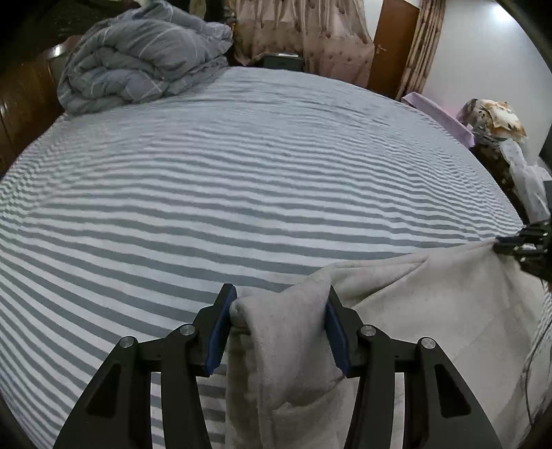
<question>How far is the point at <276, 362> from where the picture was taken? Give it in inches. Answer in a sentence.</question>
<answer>Seen from the camera, the point at <276, 362> lies at a depth of 3.5 in.</answer>
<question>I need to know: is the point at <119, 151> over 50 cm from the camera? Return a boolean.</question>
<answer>false</answer>
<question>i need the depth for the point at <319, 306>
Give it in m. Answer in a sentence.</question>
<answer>The point at <319, 306> lies at roughly 0.105 m from the camera.</answer>
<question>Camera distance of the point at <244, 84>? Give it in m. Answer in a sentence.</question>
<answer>The point at <244, 84> is at a depth of 0.490 m.</answer>
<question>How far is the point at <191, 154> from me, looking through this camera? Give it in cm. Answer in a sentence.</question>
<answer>Measured from the camera, the point at <191, 154> is 23.5 cm away.</answer>
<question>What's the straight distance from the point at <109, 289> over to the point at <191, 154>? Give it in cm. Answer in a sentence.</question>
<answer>The vector from the point at <109, 289> to the point at <191, 154> has a length of 18.2 cm.</answer>
